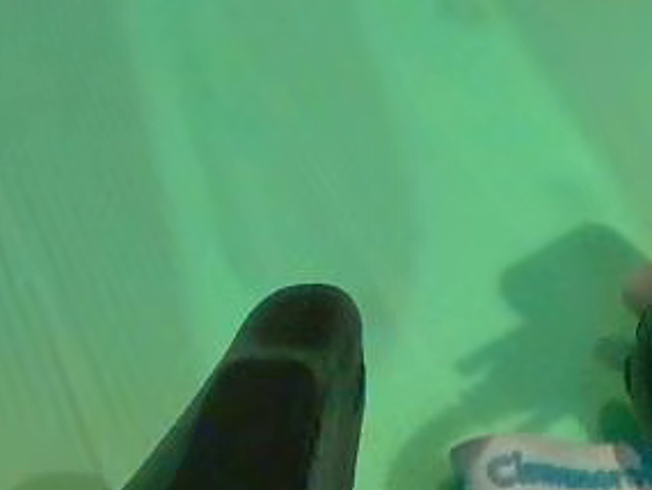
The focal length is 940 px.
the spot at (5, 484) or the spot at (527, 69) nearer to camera the spot at (5, 484)
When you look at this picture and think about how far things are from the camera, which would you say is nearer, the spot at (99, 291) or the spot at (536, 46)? the spot at (99, 291)
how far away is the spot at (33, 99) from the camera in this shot 0.244 m
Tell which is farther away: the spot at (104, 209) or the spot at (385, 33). the spot at (385, 33)
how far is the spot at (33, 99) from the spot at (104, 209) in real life 0.041 m
